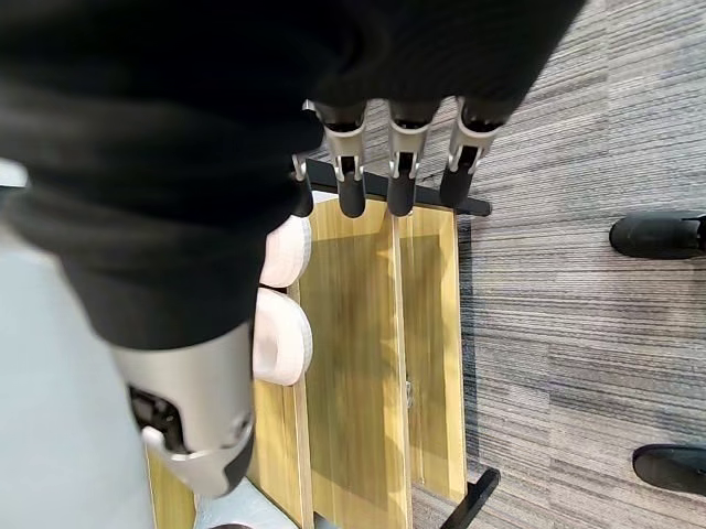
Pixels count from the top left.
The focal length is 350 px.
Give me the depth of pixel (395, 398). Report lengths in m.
Around 0.470 m.
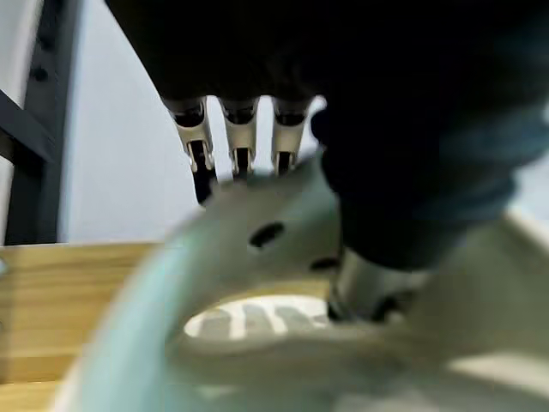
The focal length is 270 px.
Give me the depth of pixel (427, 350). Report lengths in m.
Around 0.090 m.
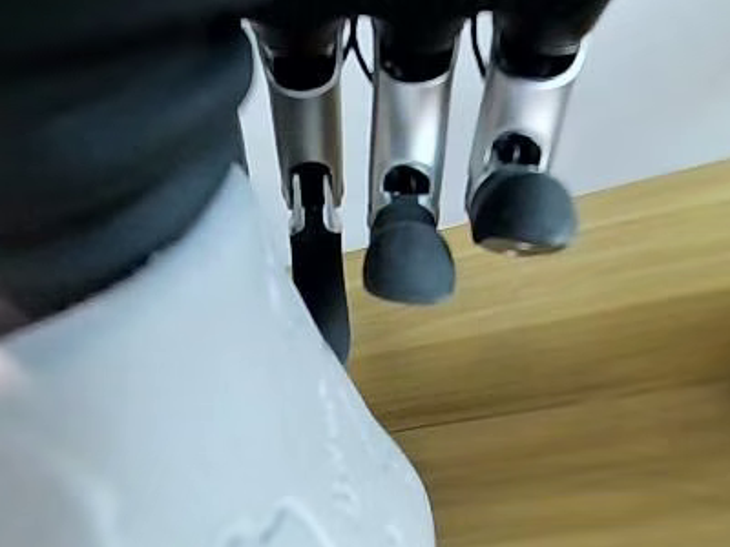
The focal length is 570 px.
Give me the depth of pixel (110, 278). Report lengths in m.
Around 0.059 m.
